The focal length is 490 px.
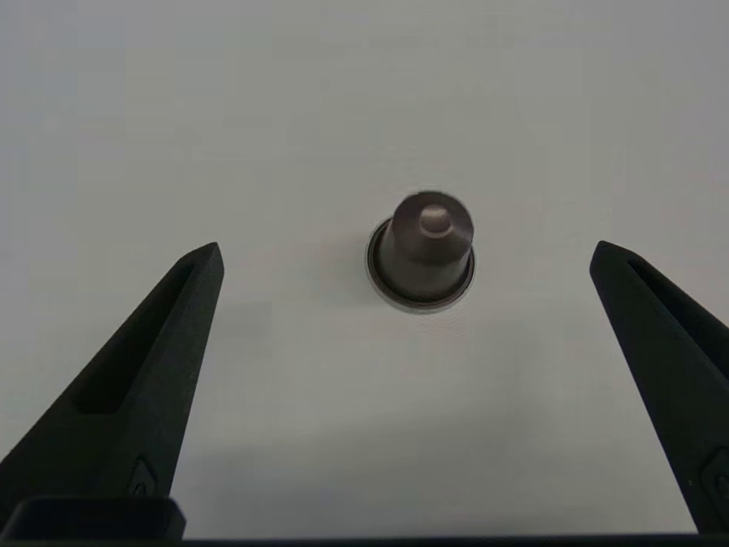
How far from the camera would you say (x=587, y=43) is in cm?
21.0

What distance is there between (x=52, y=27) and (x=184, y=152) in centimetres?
8.6

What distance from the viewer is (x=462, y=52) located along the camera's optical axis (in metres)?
0.206

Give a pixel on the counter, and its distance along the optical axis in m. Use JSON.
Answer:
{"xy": [369, 99], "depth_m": 0.196}

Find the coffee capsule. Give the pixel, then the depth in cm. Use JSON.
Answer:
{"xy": [423, 254], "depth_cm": 14.4}

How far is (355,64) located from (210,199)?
83 mm

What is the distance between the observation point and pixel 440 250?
0.469 feet

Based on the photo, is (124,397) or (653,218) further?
(653,218)

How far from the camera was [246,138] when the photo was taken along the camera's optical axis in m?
0.188

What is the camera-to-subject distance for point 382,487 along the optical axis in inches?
5.68

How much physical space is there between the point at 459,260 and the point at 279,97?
0.336 ft

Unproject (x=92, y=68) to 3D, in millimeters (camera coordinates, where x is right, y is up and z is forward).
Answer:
(-109, 82, 198)

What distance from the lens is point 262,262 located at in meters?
0.169

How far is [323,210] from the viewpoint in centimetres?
17.7

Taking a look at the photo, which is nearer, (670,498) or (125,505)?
(125,505)

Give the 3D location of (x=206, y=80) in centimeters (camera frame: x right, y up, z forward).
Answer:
(-6.3, 7.7, 19.7)

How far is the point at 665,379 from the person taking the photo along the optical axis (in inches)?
3.47

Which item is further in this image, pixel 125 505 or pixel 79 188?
pixel 79 188

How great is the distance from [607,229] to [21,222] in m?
0.209
